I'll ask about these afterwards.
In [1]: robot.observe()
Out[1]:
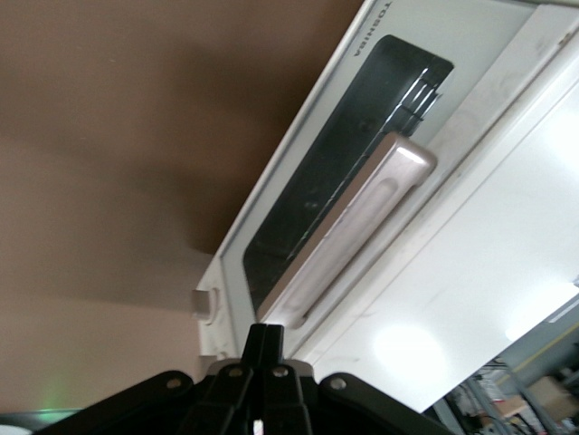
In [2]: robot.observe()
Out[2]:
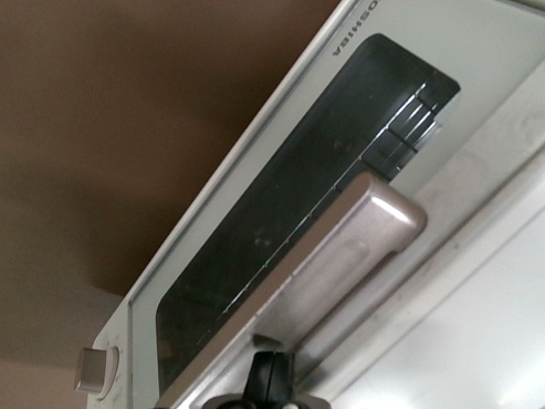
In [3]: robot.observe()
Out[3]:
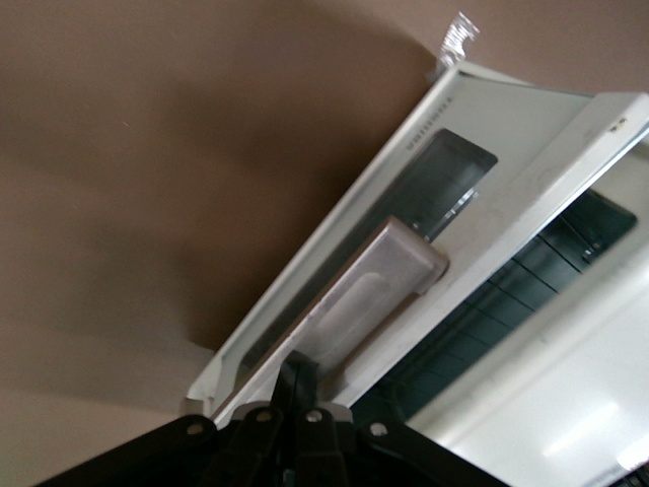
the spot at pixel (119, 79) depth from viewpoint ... 23 cm.
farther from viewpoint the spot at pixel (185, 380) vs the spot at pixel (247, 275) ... The spot at pixel (185, 380).
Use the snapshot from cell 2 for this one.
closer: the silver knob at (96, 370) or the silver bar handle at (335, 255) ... The silver bar handle.
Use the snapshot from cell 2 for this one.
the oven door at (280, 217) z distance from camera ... 23 cm.
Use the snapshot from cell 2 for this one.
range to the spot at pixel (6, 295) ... 35 cm.
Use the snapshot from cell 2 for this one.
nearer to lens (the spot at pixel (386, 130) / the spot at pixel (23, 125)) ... The spot at pixel (386, 130).
